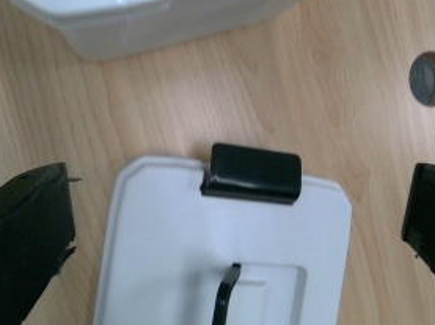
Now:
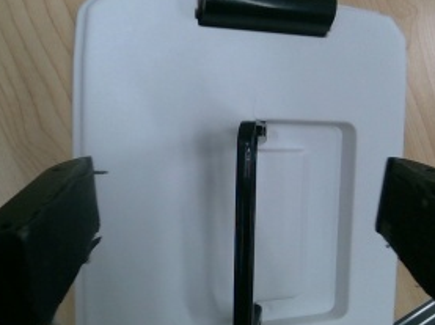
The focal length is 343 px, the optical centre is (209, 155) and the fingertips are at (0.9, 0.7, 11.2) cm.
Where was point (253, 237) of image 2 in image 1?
out of view
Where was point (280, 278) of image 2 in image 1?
out of view
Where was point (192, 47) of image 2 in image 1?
[194, 210]
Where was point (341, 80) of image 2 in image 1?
[300, 236]
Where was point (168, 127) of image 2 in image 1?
[169, 265]
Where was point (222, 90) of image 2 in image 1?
[211, 240]
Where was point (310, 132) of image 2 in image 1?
[273, 270]
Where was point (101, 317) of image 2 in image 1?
out of view
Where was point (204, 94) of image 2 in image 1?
[198, 243]
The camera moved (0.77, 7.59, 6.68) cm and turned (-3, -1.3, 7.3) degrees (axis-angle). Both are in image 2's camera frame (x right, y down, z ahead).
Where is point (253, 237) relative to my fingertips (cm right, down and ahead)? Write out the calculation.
Match in image 1: out of view, so can't triangulate
Depth ≈ 13.5 cm
Right of the camera = (x − centre x) × depth ÷ focal length = (253 − 209) × 13.5 ÷ 343 = 1.7 cm
Down from the camera = (y − centre y) × depth ÷ focal length = (237 − 155) × 13.5 ÷ 343 = 3.2 cm
Offset = (right, down, depth) − fingertips = (1.7, 3.2, 13.5) − (0.9, 0.7, 11.2) = (0.8, 2.5, 2.3) cm
Is that point where the fingertips would close? no
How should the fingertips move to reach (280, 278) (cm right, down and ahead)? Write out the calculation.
Match in image 1: out of view, so can't triangulate
Depth ≈ 18.5 cm
Right of the camera = (x − centre x) × depth ÷ focal length = (280 − 209) × 18.5 ÷ 343 = 3.8 cm
Down from the camera = (y − centre y) × depth ÷ focal length = (278 − 155) × 18.5 ÷ 343 = 6.6 cm
Offset = (right, down, depth) − fingertips = (3.8, 6.6, 18.5) − (0.9, 0.7, 11.2) = (2.9, 5.9, 7.3) cm
Is that point where the fingertips would close? no
